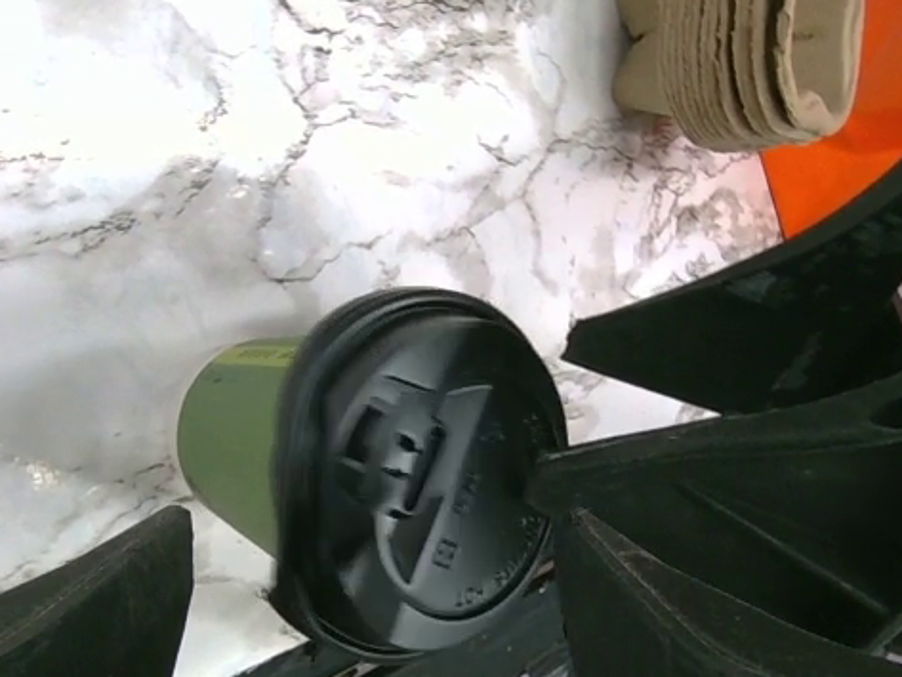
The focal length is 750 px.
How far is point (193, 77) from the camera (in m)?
0.242
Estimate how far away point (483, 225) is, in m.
0.343
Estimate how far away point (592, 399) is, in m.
0.420
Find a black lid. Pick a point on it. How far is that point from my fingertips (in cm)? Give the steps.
Where the fingertips would meet: at (373, 523), depth ≈ 14.9 cm
Black lid: at (420, 410), depth ≈ 16.8 cm
Forward = object depth - fingertip depth = 16.8 - 14.9 = 1.9 cm
Right of the fingertips ≈ 1.0 cm
Down from the fingertips ≈ -2.3 cm
Distance = √(forward² + right² + down²) = √(1.9² + 1.0² + (-2.3)²) = 3.1 cm
